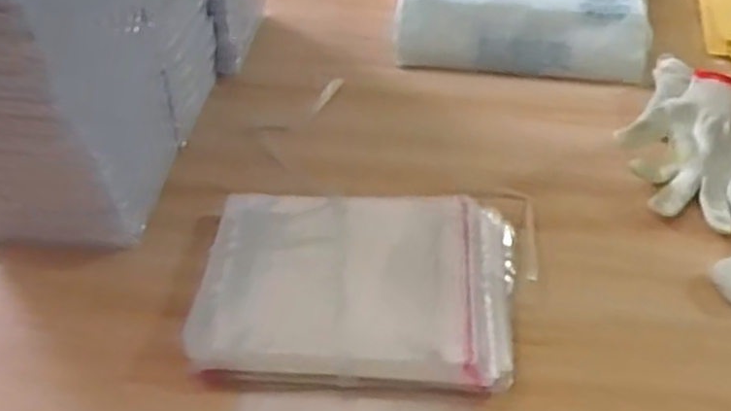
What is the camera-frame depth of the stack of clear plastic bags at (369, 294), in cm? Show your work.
Opposite edges: (194, 296), (512, 300)
Actual size parallel to the image plane ≈ 27.3 cm
Size in pixels = √((512 − 194)² + (300 − 296)²) = 318 px
Focal length ≈ 760 px
Depth = focal length × actual size ÷ size in pixels = 760 × 27.3 ÷ 318 = 65.2 cm
